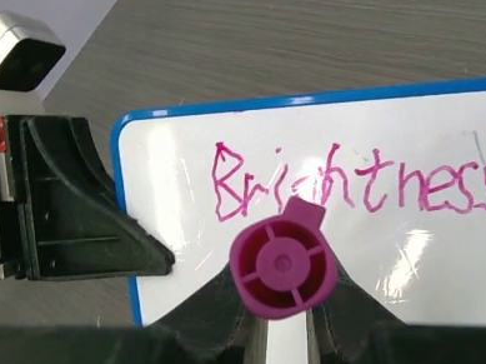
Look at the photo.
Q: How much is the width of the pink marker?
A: My estimate is 0.6 inches.
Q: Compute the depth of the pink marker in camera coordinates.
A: Somewhere near 3.2 inches.
